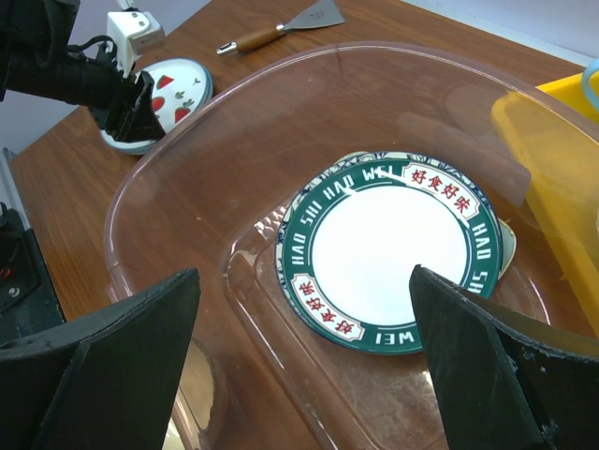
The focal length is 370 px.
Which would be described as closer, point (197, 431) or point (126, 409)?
point (126, 409)

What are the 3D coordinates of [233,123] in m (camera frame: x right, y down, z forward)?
(-0.076, -0.110, 0.378)

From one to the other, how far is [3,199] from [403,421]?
0.759 m

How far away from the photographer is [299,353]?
1.258 feet

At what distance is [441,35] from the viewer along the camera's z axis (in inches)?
20.95

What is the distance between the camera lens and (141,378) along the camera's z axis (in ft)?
0.320

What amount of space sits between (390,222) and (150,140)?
380 mm

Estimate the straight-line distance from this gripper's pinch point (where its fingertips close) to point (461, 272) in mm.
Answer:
227

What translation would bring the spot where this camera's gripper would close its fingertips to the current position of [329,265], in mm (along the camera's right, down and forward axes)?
(24, 17, 216)

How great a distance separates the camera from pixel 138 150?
58.5 centimetres

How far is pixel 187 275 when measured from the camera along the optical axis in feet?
0.445

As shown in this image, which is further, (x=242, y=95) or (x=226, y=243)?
(x=226, y=243)

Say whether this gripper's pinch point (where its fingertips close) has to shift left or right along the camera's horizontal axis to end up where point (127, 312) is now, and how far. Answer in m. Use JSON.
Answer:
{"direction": "left", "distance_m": 0.045}

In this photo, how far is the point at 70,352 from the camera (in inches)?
2.72

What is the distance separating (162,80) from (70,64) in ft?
0.872

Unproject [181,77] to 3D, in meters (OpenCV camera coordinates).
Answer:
(-0.223, -0.271, 0.648)

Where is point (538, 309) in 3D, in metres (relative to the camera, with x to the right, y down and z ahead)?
(0.212, 0.072, 0.333)

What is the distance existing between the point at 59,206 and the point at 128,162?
14.0 centimetres

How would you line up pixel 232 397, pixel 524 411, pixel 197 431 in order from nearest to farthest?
pixel 524 411
pixel 197 431
pixel 232 397

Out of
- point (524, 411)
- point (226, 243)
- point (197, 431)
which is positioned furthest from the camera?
point (226, 243)

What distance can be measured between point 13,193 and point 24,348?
77.3 centimetres

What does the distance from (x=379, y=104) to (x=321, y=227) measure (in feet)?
0.452

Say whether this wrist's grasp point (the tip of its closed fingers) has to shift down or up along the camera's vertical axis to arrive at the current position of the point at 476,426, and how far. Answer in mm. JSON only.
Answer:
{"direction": "down", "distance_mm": 31}

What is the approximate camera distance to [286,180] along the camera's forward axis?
1.551ft

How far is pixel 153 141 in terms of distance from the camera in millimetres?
555

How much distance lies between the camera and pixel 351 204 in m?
0.389

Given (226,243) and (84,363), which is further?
(226,243)
